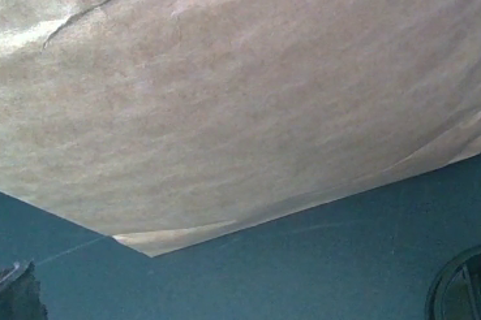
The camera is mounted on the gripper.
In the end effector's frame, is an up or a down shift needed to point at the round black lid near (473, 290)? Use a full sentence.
In the tool frame, the vertical direction toward the round black lid near (473, 290) is down.

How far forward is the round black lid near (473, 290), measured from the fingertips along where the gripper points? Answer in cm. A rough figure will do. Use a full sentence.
Ignoring sideways offset, the round black lid near (473, 290) is ahead of the fingertips along the tool axis by 15 cm.

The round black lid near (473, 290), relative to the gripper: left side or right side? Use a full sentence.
Relative to the gripper, the round black lid near (473, 290) is on the right.

